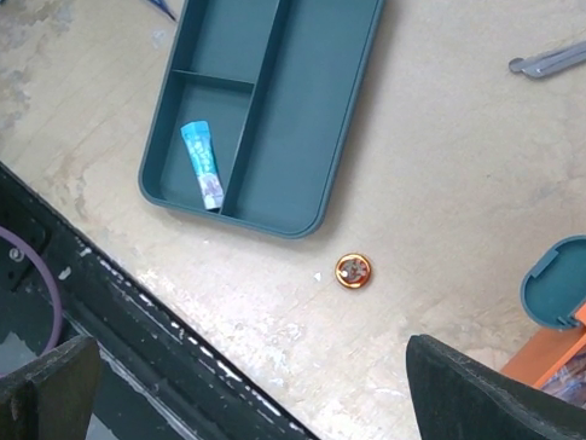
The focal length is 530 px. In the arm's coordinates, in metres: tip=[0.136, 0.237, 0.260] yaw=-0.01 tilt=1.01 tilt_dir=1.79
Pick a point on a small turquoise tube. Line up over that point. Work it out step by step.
Small turquoise tube: at (196, 132)
Spot straight below the gripper: (373, 335)
Error right in the image ≈ -0.138 m
Error up in the image ≈ 0.167 m
Image right, in the arm's axes = (cos(yaw), sin(yaw)) = (cos(-0.01), sin(-0.01)) = (1.000, -0.010)
Image up, in the arm's axes = (-sin(yaw), cos(yaw)) = (0.010, 1.000)
Move = error right × image right + error up × image up = -0.138 × (1.000, -0.010) + 0.167 × (0.010, 1.000) = (-0.136, 0.168) m
New position = tip + move = (0.136, 0.237) + (-0.136, 0.168) = (0.000, 0.405) m
Length of the move = √((-0.136)² + 0.168²) = 0.216 m
Lined up before the move (within 0.02 m)? 0.216 ≥ 0.02, so no
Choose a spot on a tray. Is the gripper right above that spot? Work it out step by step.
Tray: at (271, 47)
Spot straight below the gripper: (373, 335)
Error right in the image ≈ -0.069 m
Error up in the image ≈ 0.222 m
Image right, in the arm's axes = (cos(yaw), sin(yaw)) = (cos(-0.01), sin(-0.01)) = (1.000, -0.010)
Image up, in the arm's axes = (-sin(yaw), cos(yaw)) = (0.010, 1.000)
Move = error right × image right + error up × image up = -0.069 × (1.000, -0.010) + 0.222 × (0.010, 1.000) = (-0.067, 0.223) m
New position = tip + move = (0.136, 0.237) + (-0.067, 0.223) = (0.069, 0.460) m
Length of the move = √((-0.067)² + 0.223²) = 0.233 m
Lined up (within 0.02 m)? 0.233 ≥ 0.02, so no
